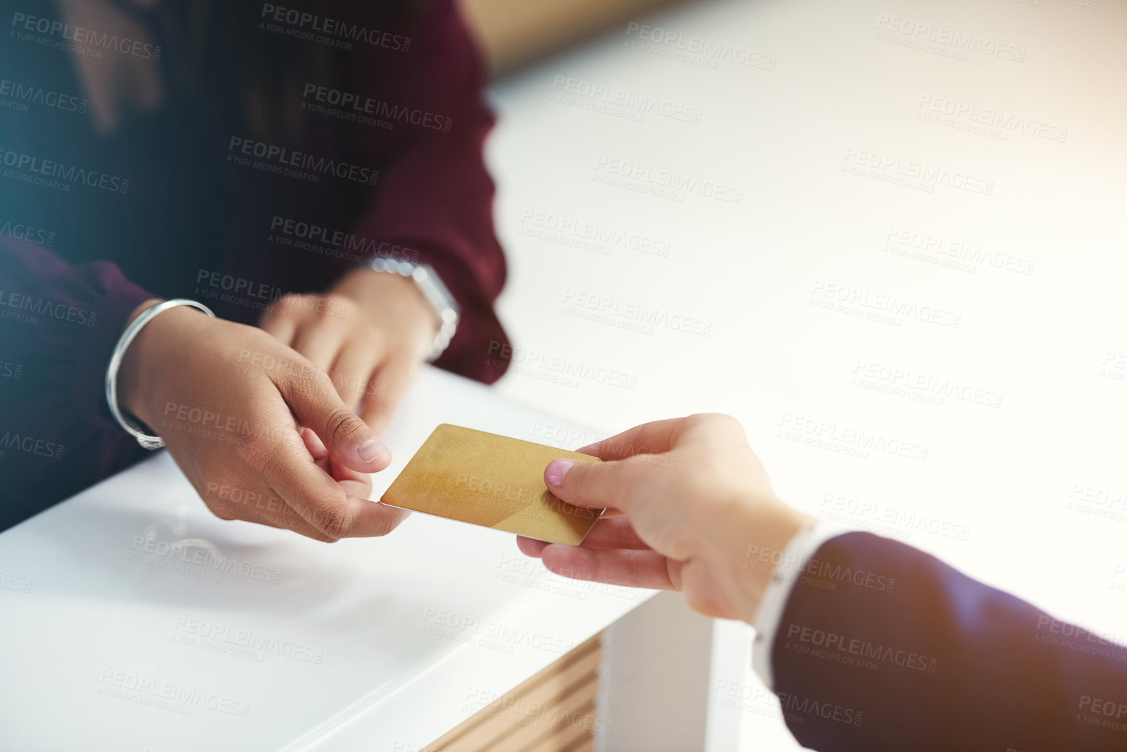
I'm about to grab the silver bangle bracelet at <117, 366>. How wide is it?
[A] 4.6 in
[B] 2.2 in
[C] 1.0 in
B
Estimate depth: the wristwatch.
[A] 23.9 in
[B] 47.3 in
A
